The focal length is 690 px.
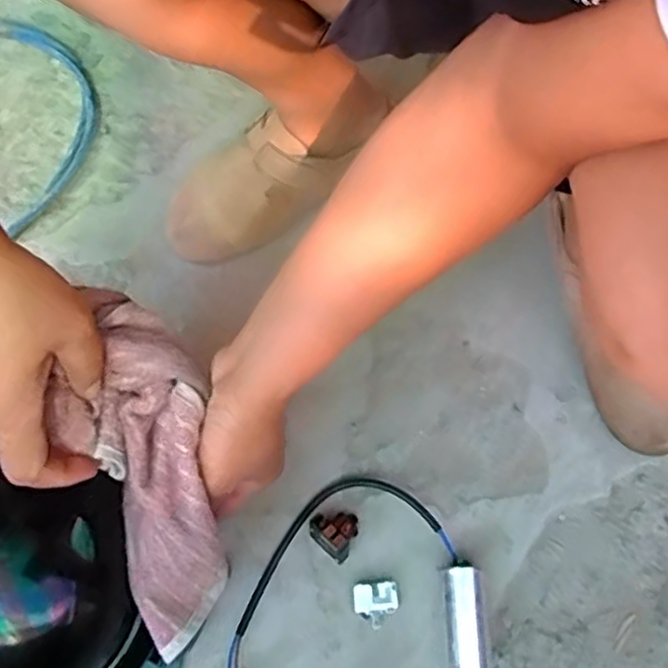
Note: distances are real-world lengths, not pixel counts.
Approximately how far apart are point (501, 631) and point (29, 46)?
76.1cm

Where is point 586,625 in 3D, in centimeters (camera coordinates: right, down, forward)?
(18.5, 21.0, 52.6)

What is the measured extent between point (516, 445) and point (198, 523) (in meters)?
0.27

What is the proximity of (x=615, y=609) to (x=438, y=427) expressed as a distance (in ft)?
0.60

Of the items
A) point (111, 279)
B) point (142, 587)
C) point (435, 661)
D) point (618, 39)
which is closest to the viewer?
point (618, 39)

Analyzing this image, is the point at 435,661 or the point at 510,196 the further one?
the point at 435,661

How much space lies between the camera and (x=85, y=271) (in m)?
0.64

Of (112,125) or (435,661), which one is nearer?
(435,661)

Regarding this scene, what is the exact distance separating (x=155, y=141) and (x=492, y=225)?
18.64 inches

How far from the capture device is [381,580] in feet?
1.75

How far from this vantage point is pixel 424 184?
32.2cm

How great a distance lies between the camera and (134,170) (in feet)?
2.24

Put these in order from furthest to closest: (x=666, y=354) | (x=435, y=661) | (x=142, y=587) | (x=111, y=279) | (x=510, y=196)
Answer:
(x=111, y=279), (x=435, y=661), (x=142, y=587), (x=510, y=196), (x=666, y=354)

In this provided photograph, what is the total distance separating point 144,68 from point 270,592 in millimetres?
553

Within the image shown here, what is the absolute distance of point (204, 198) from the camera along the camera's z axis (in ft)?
2.02

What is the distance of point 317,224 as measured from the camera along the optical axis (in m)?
0.37

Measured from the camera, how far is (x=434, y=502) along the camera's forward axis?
55.1 centimetres

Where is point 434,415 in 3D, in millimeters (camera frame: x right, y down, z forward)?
(83, 65, 577)

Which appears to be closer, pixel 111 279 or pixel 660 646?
pixel 660 646

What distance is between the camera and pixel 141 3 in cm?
29.8

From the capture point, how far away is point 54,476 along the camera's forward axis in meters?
0.39

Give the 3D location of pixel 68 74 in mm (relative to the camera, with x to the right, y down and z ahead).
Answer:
(-298, -292, 748)

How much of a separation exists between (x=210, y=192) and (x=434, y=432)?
11.36 inches
